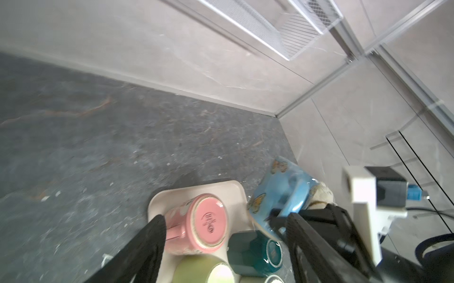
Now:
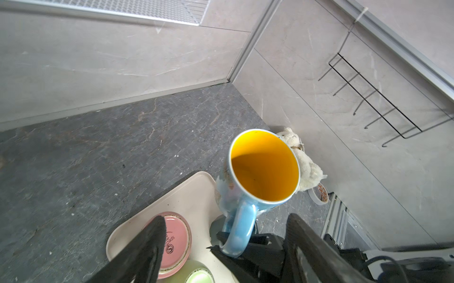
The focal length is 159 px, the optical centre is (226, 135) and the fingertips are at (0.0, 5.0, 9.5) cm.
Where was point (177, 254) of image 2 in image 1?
[215, 236]
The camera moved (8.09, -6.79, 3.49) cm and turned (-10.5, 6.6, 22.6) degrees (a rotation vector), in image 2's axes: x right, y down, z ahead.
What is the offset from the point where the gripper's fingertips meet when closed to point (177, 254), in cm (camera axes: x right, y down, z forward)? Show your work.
Same point in image 1: (215, 236)
Lens distortion: small
Without the rotation = (215, 236) rotated by (10.5, -6.6, -22.6) degrees = (230, 200)
Shift in y = 200 - 254 = -54 px
Pixels from centre = 200 - 135 = 65 px
Depth = (focal length × move down - pixels from centre × move ahead) / shift = (159 × (-6.79) - 65 × 3.49) / (-54) = (-1079.61 - 226.85) / (-54) = -1306.46 / (-54) = 24.2 cm
Right of the camera ≈ -7.6 cm
Down from the camera ≈ 17.0 cm
From the fingertips = (right, down, depth) - fingertips = (-7.6, 17.0, 24.2) - (0.0, 5.0, 9.5) = (-7.6, 12.0, 14.7) cm
Is that point where the fingertips would close? no
